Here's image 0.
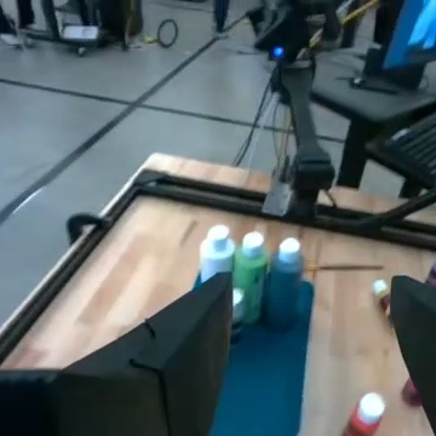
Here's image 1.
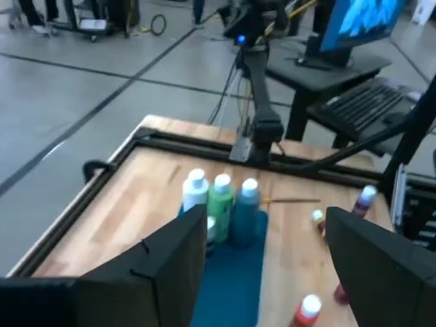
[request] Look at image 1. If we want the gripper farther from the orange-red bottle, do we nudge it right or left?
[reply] Left.
